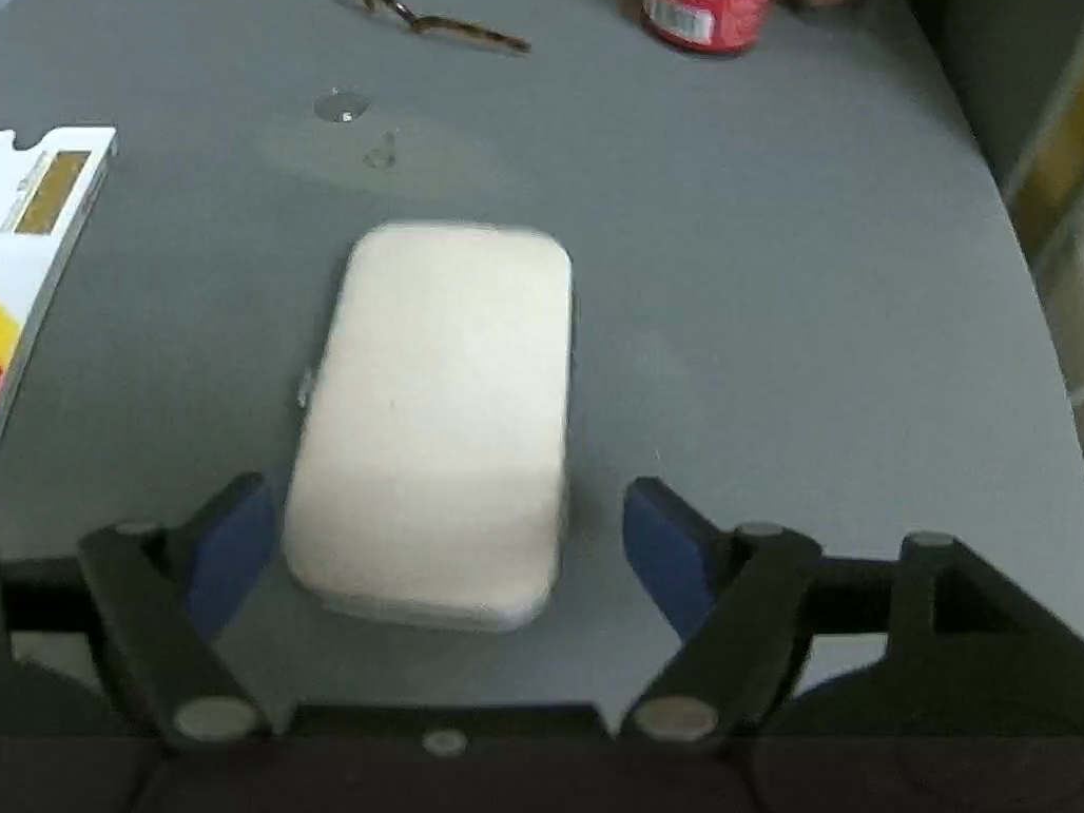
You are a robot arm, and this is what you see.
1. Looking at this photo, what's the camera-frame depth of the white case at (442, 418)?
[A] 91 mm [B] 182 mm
B
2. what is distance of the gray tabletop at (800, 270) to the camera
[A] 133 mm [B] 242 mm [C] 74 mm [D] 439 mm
B
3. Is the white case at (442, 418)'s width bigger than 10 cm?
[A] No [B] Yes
A
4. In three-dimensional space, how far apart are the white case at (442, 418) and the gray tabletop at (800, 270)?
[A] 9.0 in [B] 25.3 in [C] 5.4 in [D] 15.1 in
C
